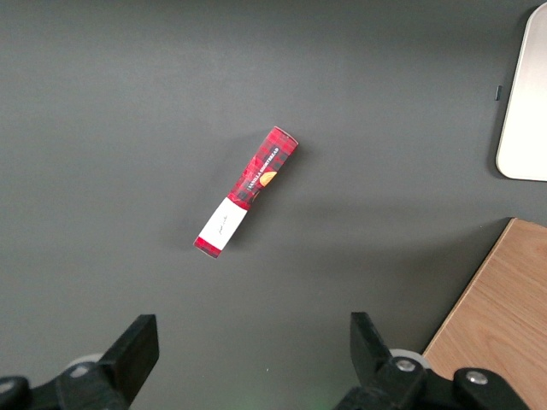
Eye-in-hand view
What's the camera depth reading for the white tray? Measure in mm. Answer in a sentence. Along the camera's viewing axis, the white tray is 547 mm out.
